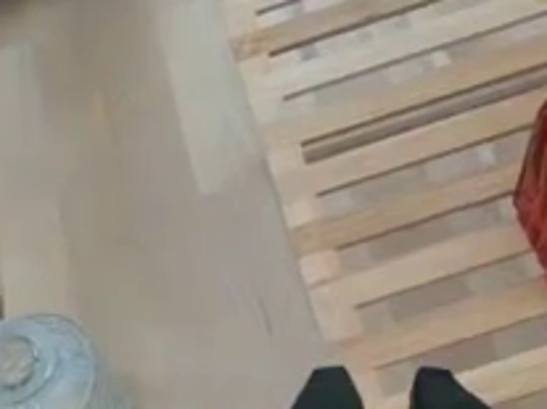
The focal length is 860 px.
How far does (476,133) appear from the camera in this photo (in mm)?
360

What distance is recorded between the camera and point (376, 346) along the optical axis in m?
0.320

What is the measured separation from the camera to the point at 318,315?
332mm

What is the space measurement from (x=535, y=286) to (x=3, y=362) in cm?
26.3

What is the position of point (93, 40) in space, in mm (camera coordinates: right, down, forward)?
(-135, -122, 666)

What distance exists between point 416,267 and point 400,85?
3.49 inches

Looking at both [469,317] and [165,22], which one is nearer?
[469,317]

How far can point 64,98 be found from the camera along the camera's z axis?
0.642m

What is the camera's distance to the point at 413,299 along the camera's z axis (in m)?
0.330

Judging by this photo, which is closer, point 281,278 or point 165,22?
point 281,278

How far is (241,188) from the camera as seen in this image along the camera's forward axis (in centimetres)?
57.2

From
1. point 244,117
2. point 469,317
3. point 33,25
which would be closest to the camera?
point 469,317

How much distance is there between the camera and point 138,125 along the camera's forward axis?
2.020 feet

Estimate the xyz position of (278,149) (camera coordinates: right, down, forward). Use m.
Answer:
(0.003, -0.023, 0.375)

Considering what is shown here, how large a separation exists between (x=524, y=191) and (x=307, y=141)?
0.323 feet

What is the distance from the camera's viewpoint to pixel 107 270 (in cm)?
55.9

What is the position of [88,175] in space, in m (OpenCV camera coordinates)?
(-0.127, -0.019, 0.601)

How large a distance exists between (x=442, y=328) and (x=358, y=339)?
3.2 cm

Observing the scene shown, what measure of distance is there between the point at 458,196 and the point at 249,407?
21.0 centimetres

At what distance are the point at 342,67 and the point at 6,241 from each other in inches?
11.80

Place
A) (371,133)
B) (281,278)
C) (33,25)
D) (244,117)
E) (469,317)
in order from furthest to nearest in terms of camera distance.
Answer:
1. (33,25)
2. (244,117)
3. (281,278)
4. (371,133)
5. (469,317)

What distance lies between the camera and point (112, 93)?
63.6cm

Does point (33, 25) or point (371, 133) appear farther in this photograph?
point (33, 25)
